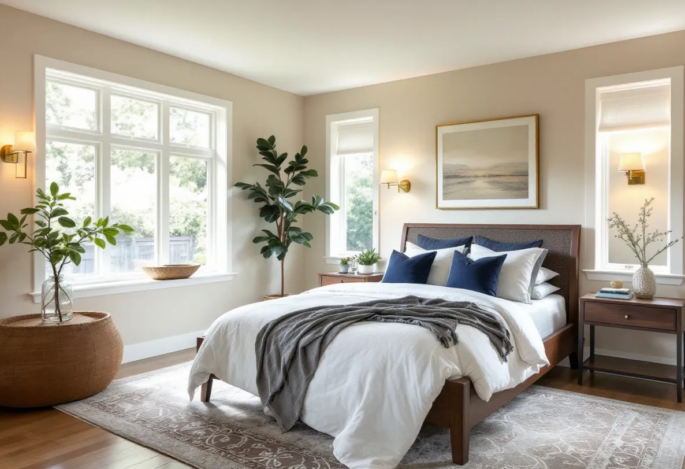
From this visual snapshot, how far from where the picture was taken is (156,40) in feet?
15.1

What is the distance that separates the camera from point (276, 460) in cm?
276

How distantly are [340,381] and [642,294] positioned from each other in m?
2.54

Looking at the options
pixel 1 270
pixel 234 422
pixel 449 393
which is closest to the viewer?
pixel 449 393

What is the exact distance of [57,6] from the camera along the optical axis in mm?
3905

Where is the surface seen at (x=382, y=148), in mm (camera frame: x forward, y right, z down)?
(5944, 430, -917)

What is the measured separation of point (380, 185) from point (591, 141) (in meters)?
2.13

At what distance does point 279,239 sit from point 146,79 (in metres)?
2.03

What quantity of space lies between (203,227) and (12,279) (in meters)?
1.92

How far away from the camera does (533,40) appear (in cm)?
453

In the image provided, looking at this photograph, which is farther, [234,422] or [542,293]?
[542,293]

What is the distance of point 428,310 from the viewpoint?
332 centimetres

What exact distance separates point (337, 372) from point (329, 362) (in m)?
0.08

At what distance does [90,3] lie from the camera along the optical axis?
3.83 m

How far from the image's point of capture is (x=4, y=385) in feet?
11.2

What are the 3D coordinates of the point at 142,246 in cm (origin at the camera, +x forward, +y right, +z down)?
(497, -180, 11)

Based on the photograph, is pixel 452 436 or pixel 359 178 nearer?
pixel 452 436

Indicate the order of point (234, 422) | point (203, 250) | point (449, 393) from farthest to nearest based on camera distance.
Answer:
point (203, 250) > point (234, 422) > point (449, 393)

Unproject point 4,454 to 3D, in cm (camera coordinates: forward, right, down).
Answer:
(284, -174, 113)

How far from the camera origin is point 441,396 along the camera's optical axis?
9.05ft

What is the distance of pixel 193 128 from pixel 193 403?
284 cm

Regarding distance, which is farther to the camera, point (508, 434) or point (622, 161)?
point (622, 161)

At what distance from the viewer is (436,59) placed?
511cm
